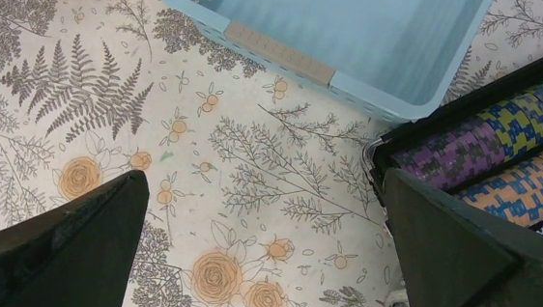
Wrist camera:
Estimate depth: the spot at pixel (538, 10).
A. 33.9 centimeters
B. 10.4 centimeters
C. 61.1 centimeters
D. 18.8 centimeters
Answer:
A.
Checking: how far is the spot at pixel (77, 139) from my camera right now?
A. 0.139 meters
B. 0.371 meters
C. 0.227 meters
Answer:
B.
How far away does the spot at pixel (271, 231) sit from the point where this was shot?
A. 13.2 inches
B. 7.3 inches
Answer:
A.
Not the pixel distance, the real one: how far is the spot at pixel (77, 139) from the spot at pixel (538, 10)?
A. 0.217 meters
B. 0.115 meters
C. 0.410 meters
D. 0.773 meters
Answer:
C.
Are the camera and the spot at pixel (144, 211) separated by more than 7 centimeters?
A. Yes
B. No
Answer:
A.
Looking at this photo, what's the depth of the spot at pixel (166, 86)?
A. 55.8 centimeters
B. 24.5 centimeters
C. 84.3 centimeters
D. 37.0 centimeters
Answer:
D.
